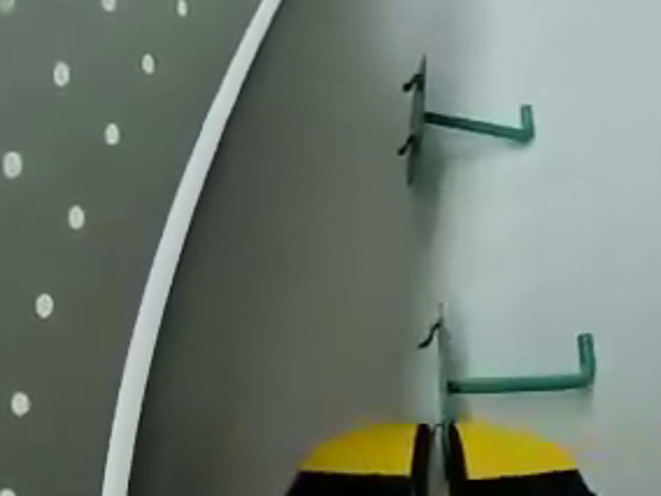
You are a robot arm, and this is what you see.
Along the viewing direction, how far away is pixel 145,131 in centimeters? Round it.
Answer:
~14cm
At what distance from the camera does pixel 217,280 appear in centimeters? Round it.
Answer:
~16cm
Pixel 236,476 is it farther from camera than pixel 171,285?
Answer:
No
If I drew a straight line from pixel 217,280 to pixel 564,33, how long would it be in centimeters? Round it.
Answer:
~16cm
Determine the distance from pixel 145,131 to pixel 171,285. Use centimeters. Round it.
Answer:
~5cm
I'd like the distance from the camera to pixel 529,471. Use centimeters. Round it.
Answer:
~8cm
Depth reading at pixel 564,33 in centimeters? Round it.
Answer:
~17cm
i need the depth for pixel 340,294
Use centimeters. Round it.
Answer:
~15cm
